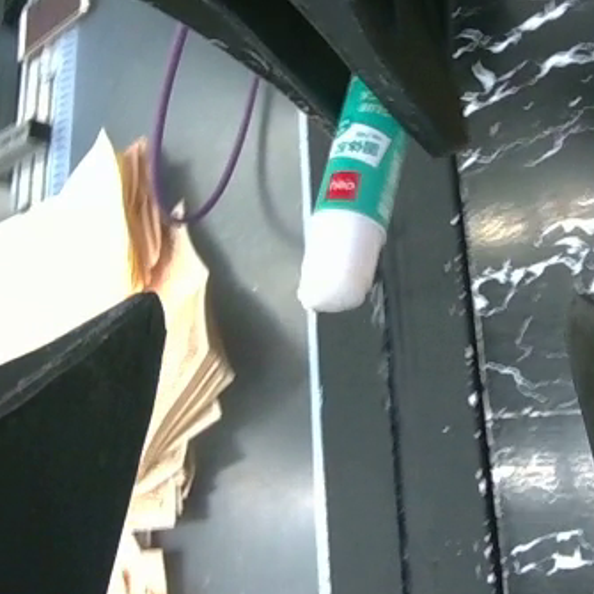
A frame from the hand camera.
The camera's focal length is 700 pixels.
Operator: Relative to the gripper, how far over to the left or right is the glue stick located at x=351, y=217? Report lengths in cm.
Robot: 0.3 cm left
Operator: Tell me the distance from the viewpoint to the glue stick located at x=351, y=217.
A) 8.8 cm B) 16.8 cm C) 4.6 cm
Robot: B
